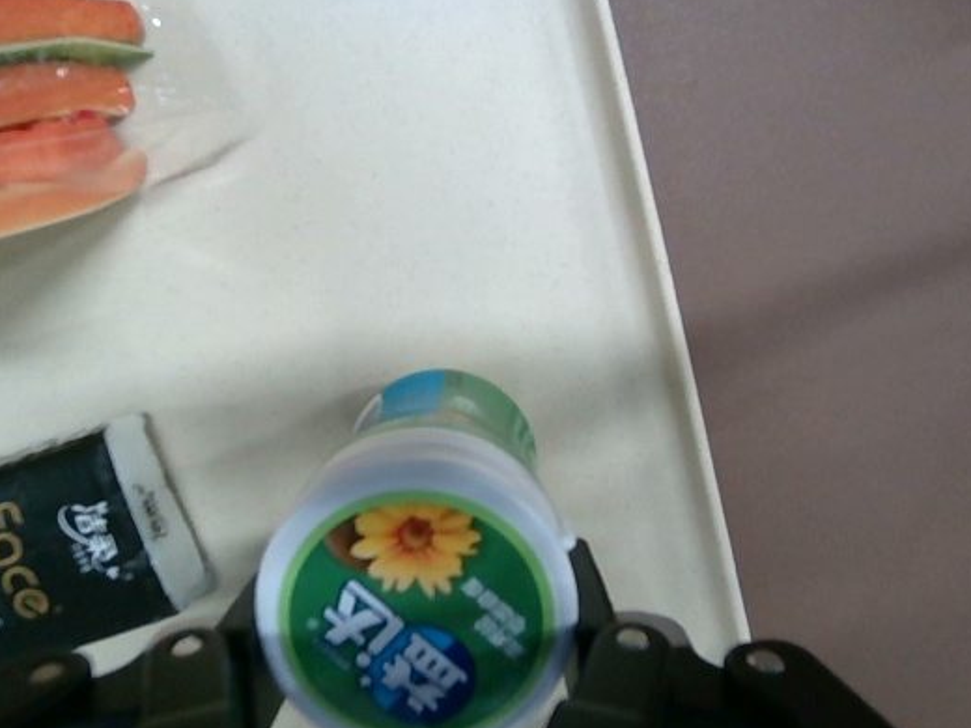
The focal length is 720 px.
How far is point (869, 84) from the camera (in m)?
0.202
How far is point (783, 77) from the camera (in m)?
0.201
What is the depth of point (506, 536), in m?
0.116
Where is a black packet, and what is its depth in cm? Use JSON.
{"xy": [38, 553], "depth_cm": 18.4}
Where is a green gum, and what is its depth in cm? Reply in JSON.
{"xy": [415, 609], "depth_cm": 11.8}
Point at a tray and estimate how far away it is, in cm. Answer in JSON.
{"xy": [437, 152], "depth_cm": 20.1}
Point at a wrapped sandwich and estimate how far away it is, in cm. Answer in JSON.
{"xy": [10, 116], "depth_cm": 15.9}
